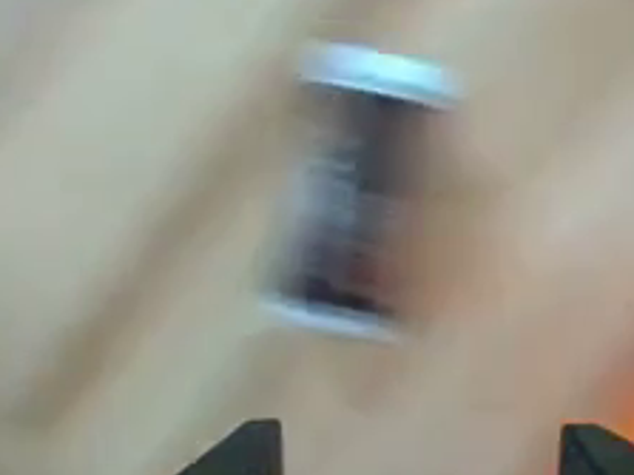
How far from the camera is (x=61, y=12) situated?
0.879 feet

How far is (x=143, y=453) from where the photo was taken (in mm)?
272

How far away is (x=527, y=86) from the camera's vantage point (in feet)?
0.847

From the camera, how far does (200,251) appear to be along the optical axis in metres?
0.268

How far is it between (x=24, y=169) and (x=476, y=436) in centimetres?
15.3

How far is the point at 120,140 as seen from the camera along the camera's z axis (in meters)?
0.268

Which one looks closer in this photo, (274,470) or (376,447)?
(274,470)

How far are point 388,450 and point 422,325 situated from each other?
3.8 centimetres

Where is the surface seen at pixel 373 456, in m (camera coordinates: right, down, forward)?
(0.017, 0.065, 0.267)

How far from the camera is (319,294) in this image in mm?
256

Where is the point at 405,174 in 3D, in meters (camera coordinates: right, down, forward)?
(0.025, -0.017, 0.262)

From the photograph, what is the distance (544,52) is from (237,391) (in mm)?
130

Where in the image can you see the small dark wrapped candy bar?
[353,189]

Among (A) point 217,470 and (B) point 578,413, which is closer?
(A) point 217,470

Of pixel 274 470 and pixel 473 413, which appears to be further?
pixel 473 413

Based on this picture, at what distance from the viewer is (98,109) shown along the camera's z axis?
268 mm

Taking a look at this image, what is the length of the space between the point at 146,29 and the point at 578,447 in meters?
0.202

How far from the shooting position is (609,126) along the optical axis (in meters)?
0.257
